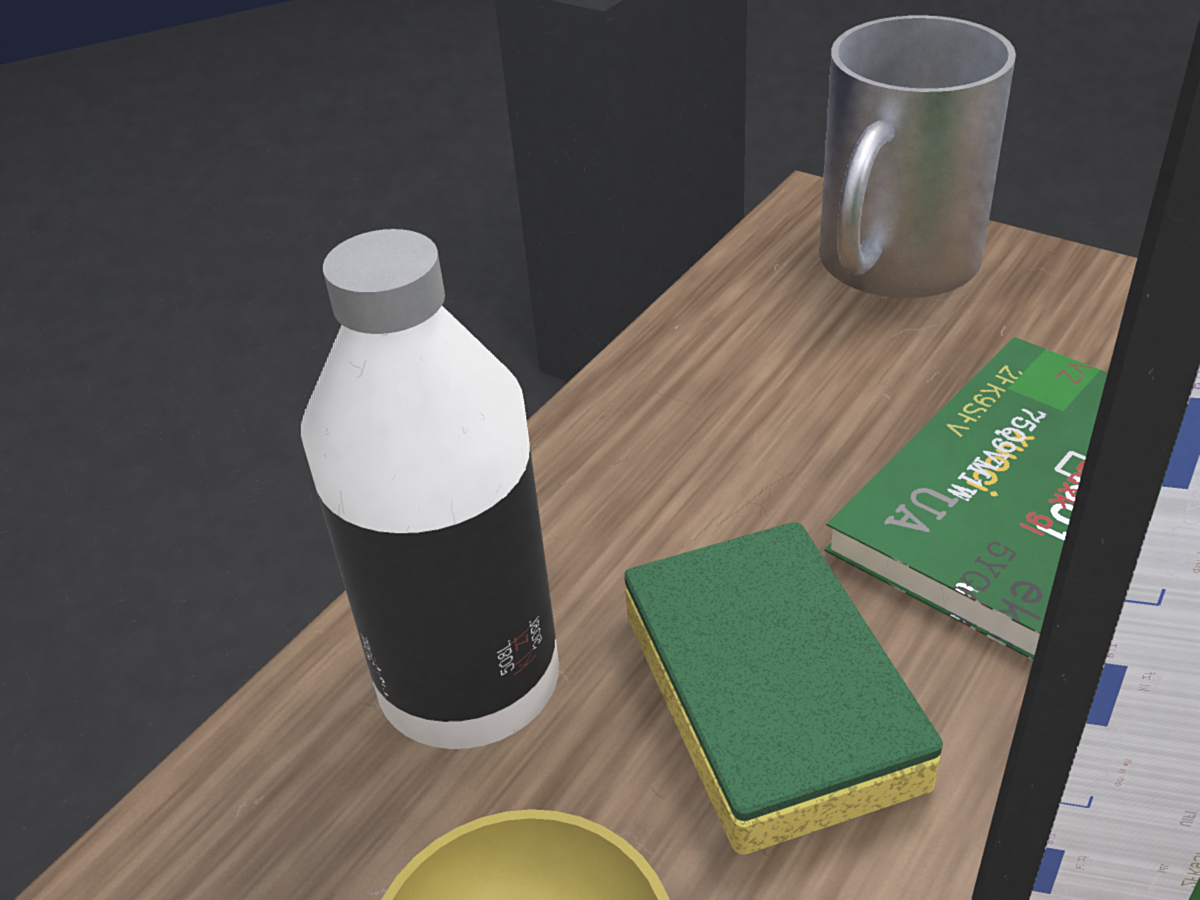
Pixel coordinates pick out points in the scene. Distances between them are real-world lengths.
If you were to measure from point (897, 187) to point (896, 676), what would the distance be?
0.250 metres

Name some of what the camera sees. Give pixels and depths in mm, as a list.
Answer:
- bottle (430, 501): 339 mm
- mug (912, 153): 540 mm

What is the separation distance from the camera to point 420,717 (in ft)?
1.328

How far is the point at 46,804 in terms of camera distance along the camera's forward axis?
137.7cm

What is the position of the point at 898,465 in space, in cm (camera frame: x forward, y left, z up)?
(48.1, -11.5, -0.6)

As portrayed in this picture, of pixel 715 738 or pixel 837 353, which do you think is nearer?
pixel 715 738

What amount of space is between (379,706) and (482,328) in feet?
5.264

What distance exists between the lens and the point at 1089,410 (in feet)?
1.634

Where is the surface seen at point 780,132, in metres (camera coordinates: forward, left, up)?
(2.435, -0.353, 0.621)

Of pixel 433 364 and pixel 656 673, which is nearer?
pixel 433 364

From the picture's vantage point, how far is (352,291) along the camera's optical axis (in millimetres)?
315

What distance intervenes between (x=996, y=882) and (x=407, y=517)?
6.93 inches

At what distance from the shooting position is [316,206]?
7.655 ft

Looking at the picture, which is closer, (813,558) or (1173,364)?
(1173,364)

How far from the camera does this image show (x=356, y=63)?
9.208 ft

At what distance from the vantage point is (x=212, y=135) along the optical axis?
258.2 cm

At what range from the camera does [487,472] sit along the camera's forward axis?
1.128 ft

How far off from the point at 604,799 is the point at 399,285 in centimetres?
18.0
